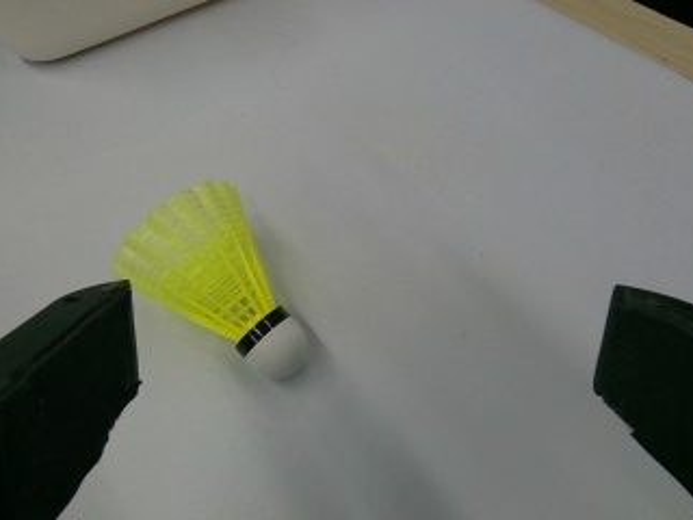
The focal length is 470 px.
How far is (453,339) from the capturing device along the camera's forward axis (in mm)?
209

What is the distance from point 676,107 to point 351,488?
296mm

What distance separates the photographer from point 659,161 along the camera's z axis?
27.3 cm

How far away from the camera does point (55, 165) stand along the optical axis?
267 millimetres

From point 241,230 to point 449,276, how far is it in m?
0.10

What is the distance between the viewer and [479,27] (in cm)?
34.5

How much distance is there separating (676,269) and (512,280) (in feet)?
0.26

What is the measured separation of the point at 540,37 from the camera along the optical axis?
13.30 inches

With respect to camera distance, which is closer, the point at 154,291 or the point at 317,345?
the point at 154,291

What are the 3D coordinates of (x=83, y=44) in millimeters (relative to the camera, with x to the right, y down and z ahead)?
(-184, -151, 315)

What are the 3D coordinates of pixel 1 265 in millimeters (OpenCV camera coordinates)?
(-177, 3, 230)

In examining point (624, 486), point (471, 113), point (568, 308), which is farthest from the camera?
point (471, 113)

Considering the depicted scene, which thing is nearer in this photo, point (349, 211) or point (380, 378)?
point (380, 378)

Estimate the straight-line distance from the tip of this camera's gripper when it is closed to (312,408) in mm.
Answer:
98

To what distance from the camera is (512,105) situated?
298 mm

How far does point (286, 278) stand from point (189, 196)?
0.07 m

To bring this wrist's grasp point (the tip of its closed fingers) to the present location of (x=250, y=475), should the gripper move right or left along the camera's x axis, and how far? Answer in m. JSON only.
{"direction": "left", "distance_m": 0.039}

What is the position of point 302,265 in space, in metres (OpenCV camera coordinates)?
(-0.022, 0.003, 0.230)

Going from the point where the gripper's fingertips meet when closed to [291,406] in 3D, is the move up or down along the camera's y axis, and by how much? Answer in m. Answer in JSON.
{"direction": "down", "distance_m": 0.054}

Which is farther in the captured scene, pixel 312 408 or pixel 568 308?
pixel 568 308

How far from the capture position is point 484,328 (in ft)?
0.69

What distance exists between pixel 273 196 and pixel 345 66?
0.401ft

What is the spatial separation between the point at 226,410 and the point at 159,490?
0.124 feet

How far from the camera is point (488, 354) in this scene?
0.673 feet

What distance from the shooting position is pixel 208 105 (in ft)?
0.97

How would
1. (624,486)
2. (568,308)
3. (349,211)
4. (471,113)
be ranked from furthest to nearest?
1. (471,113)
2. (349,211)
3. (568,308)
4. (624,486)

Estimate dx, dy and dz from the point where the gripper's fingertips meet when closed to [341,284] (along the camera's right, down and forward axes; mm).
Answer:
(-5, 5, 111)
